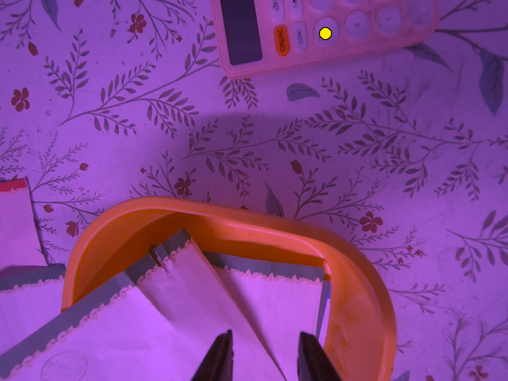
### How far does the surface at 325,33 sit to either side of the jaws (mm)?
Maybe 34 mm right.

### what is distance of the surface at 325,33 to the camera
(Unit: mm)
Around 150 mm.

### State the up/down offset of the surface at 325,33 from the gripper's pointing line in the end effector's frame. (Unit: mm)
Should be 113 mm up.

